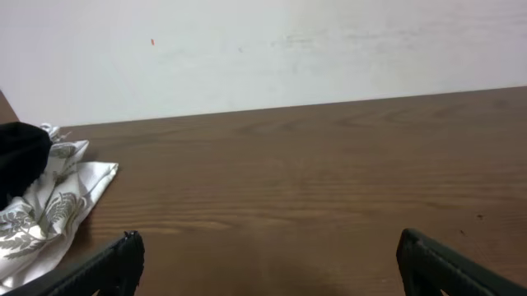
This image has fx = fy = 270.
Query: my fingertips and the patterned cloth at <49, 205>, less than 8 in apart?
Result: no
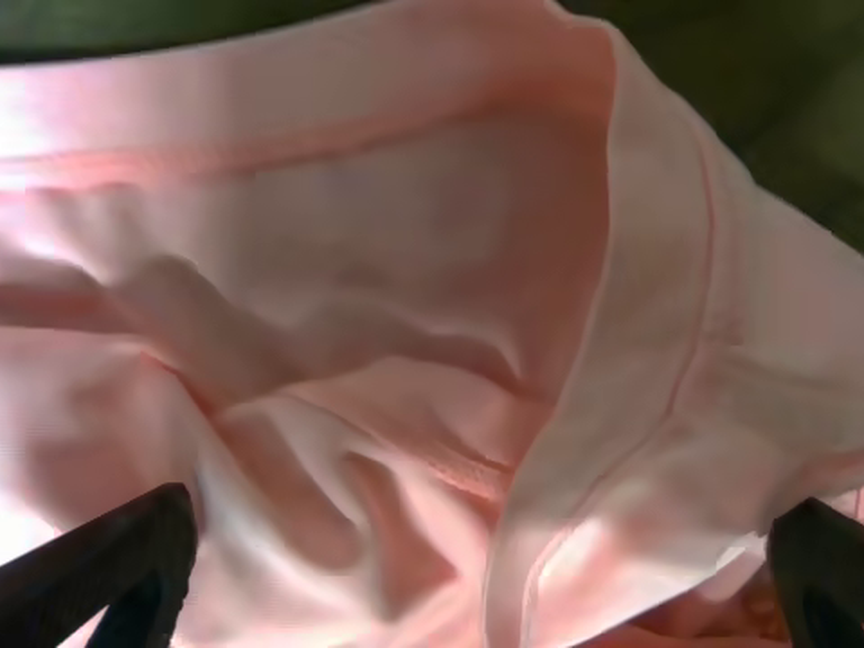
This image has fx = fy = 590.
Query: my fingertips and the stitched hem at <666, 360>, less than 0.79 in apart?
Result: no
